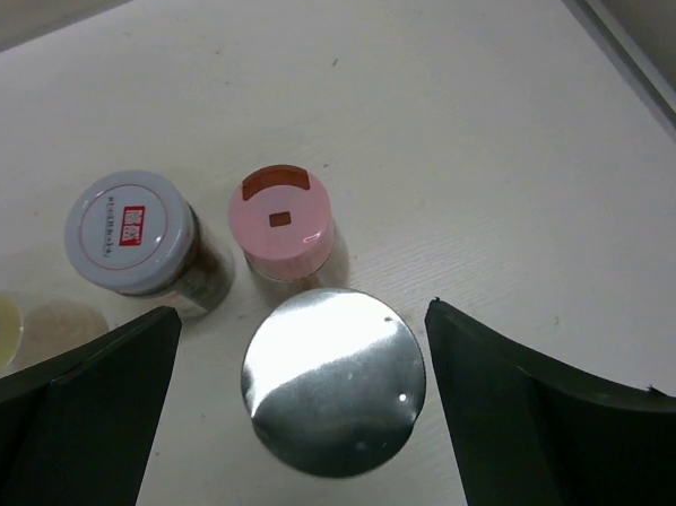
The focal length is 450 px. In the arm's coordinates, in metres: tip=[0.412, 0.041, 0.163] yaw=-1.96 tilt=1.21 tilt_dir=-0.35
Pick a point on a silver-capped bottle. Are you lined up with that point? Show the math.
Silver-capped bottle: at (334, 384)
Spot straight below the gripper: (301, 314)
Error right in the image ≈ 0.011 m
Error up in the image ≈ -0.024 m
Image right, in the arm's axes = (cos(yaw), sin(yaw)) = (cos(-1.96), sin(-1.96)) = (-0.379, -0.925)
Image up, in the arm's axes = (-sin(yaw), cos(yaw)) = (0.925, -0.379)
Move = error right × image right + error up × image up = 0.011 × (-0.379, -0.925) + (-0.024) × (0.925, -0.379) = (-0.026, -0.001) m
New position = tip + move = (0.412, 0.041) + (-0.026, -0.001) = (0.386, 0.040) m
Distance to move = √((-0.026)² + (-0.001)²) = 0.026 m
Lined up (within 0.02 m)? 0.026 ≥ 0.02, so no
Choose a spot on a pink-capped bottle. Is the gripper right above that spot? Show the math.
Pink-capped bottle: at (282, 221)
Spot straight below the gripper: (301, 314)
Error right in the image ≈ -0.013 m
Error up in the image ≈ 0.049 m
Image right, in the arm's axes = (cos(yaw), sin(yaw)) = (cos(-1.96), sin(-1.96)) = (-0.379, -0.925)
Image up, in the arm's axes = (-sin(yaw), cos(yaw)) = (0.925, -0.379)
Move = error right × image right + error up × image up = -0.013 × (-0.379, -0.925) + 0.049 × (0.925, -0.379) = (0.050, -0.007) m
New position = tip + move = (0.412, 0.041) + (0.050, -0.007) = (0.462, 0.034) m
Distance to move = √(0.050² + (-0.007)²) = 0.050 m
Lined up (within 0.02 m)? 0.050 ≥ 0.02, so no
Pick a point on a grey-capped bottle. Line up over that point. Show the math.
Grey-capped bottle: at (131, 233)
Spot straight below the gripper: (301, 314)
Error right in the image ≈ -0.089 m
Error up in the image ≈ 0.051 m
Image right, in the arm's axes = (cos(yaw), sin(yaw)) = (cos(-1.96), sin(-1.96)) = (-0.379, -0.925)
Image up, in the arm's axes = (-sin(yaw), cos(yaw)) = (0.925, -0.379)
Move = error right × image right + error up × image up = -0.089 × (-0.379, -0.925) + 0.051 × (0.925, -0.379) = (0.081, 0.063) m
New position = tip + move = (0.412, 0.041) + (0.081, 0.063) = (0.493, 0.104) m
Distance to move = √(0.081² + 0.063²) = 0.103 m
Lined up before moving (within 0.02 m)? 0.103 ≥ 0.02, so no
